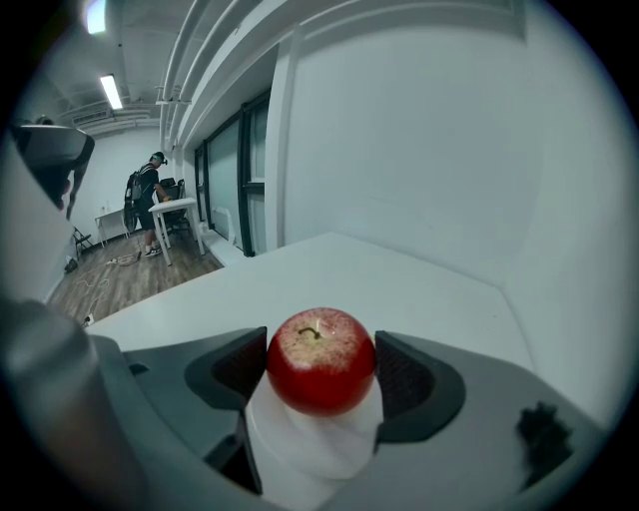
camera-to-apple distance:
67 millimeters.
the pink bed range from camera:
No pink bed in view.
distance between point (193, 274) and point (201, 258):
379 millimeters.
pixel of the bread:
Not found.
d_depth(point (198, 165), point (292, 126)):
1859 millimeters.
